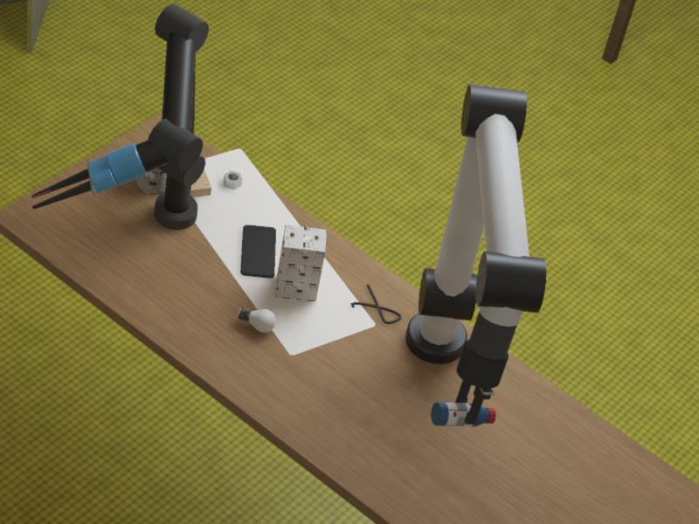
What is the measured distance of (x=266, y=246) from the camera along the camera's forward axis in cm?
382.9

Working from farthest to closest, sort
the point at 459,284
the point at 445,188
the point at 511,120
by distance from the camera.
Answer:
1. the point at 445,188
2. the point at 459,284
3. the point at 511,120

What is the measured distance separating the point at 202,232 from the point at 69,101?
1483mm

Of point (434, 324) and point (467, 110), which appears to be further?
point (434, 324)

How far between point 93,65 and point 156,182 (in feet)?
5.040

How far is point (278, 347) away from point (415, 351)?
29.3 cm

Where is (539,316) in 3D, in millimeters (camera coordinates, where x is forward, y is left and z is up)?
(4825, -533, -153)

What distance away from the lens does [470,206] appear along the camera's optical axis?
11.136 ft

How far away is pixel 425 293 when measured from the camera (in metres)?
3.556

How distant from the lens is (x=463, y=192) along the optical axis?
3.381 metres

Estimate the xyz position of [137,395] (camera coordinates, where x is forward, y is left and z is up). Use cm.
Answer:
(441.9, 54.5, -34.3)

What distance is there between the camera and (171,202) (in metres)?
3.802

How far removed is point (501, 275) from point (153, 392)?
1633 millimetres

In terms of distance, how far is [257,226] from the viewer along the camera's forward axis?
3870 mm

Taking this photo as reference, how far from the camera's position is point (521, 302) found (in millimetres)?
3045

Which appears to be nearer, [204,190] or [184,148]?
[184,148]

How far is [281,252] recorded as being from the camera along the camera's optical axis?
3.675m

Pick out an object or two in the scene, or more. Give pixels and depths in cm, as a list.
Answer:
- nut (231, 177): 397.1 cm
- box (301, 263): 366.0 cm
